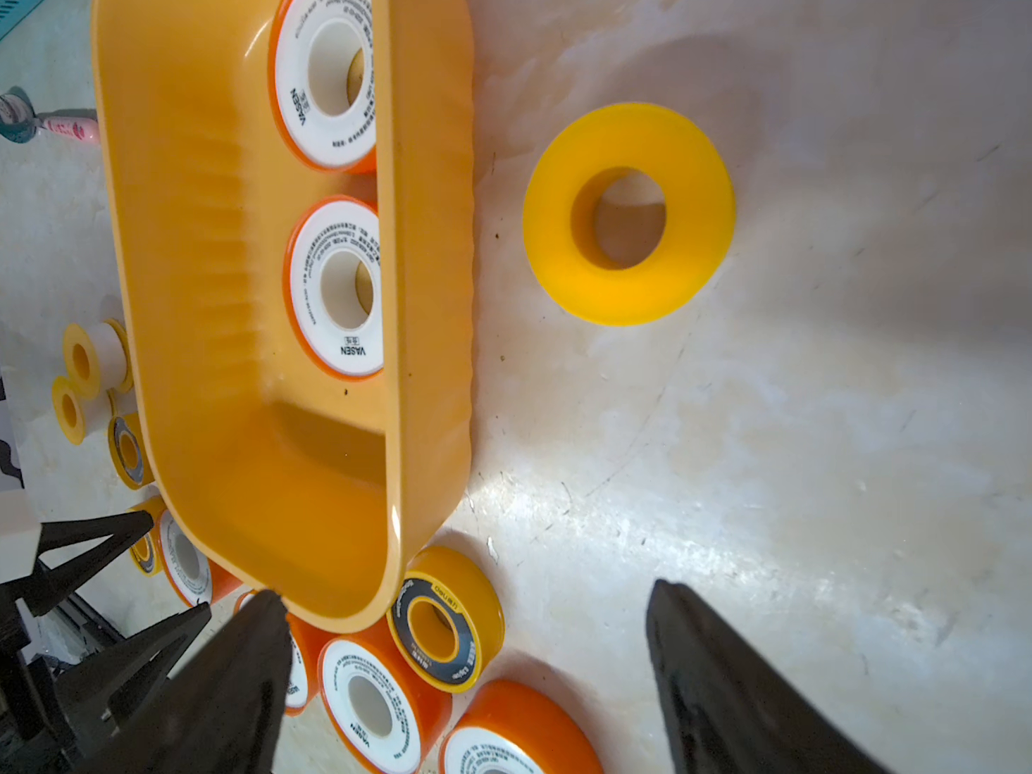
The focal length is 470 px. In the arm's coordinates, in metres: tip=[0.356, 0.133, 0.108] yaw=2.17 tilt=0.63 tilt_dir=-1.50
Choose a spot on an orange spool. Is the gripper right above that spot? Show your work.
Orange spool: at (516, 739)
Going straight down, the gripper lands at: (616, 457)
Gap right in the picture ≈ -0.030 m
Gap up in the picture ≈ -0.114 m
Picture right, in the arm's axes = (cos(yaw), sin(yaw)) = (cos(2.17), sin(2.17)) = (-0.564, 0.826)
Picture up, in the arm's axes = (-sin(yaw), cos(yaw)) = (-0.826, -0.564)
Move = gap right · picture right + gap up · picture up = -0.030 · (-0.564, 0.826) + (-0.114) · (-0.826, -0.564) = (0.111, 0.040) m
Target = tip + move = (0.356, 0.133) + (0.111, 0.040) = (0.467, 0.173) m
Distance to move = √(0.111² + 0.040²) = 0.118 m
Lined up (within 0.02 m)? 0.118 ≥ 0.02, so no
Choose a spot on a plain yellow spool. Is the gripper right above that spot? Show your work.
Plain yellow spool: at (620, 140)
Going straight down, the gripper lands at: (616, 457)
Gap right in the picture ≈ 0.005 m
Gap up in the picture ≈ 0.097 m
Picture right, in the arm's axes = (cos(yaw), sin(yaw)) = (cos(2.17), sin(2.17)) = (-0.564, 0.826)
Picture up, in the arm's axes = (-sin(yaw), cos(yaw)) = (-0.826, -0.564)
Move = gap right · picture right + gap up · picture up = 0.005 · (-0.564, 0.826) + 0.097 · (-0.826, -0.564) = (-0.083, -0.051) m
Target = tip + move = (0.356, 0.133) + (-0.083, -0.051) = (0.273, 0.082) m
Distance to move = √((-0.083)² + (-0.051)²) = 0.097 m
Lined up (within 0.02 m)? 0.097 ≥ 0.02, so no
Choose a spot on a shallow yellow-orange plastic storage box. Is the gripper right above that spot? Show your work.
Shallow yellow-orange plastic storage box: at (310, 469)
Going straight down, the gripper lands at: (616, 457)
Gap right in the picture ≈ -0.165 m
Gap up in the picture ≈ -0.039 m
Picture right, in the arm's axes = (cos(yaw), sin(yaw)) = (cos(2.17), sin(2.17)) = (-0.564, 0.826)
Picture up, in the arm's axes = (-sin(yaw), cos(yaw)) = (-0.826, -0.564)
Move = gap right · picture right + gap up · picture up = -0.165 · (-0.564, 0.826) + (-0.039) · (-0.826, -0.564) = (0.125, -0.114) m
Target = tip + move = (0.356, 0.133) + (0.125, -0.114) = (0.481, 0.019) m
Distance to move = √(0.125² + (-0.114)²) = 0.169 m
Lined up (within 0.02 m)? 0.169 ≥ 0.02, so no
